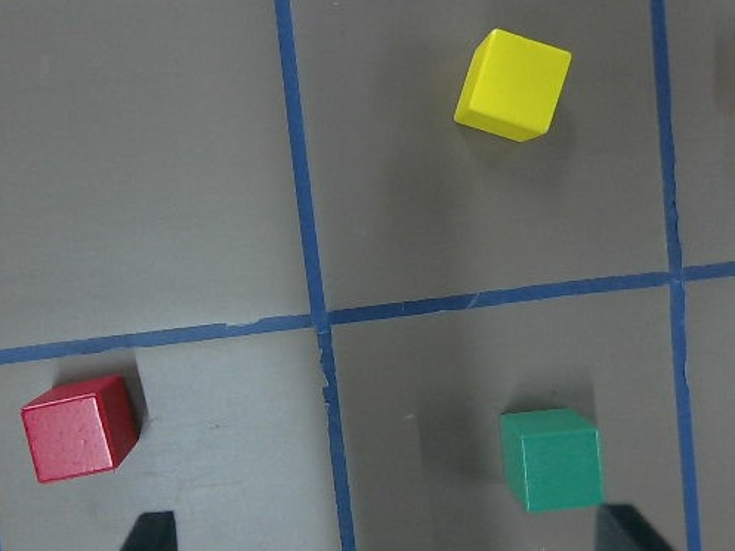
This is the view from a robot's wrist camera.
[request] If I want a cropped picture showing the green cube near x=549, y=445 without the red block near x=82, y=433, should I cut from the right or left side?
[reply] left
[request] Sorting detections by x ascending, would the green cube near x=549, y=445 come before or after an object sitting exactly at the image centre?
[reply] after
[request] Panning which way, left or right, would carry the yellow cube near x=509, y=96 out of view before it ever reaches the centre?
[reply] left
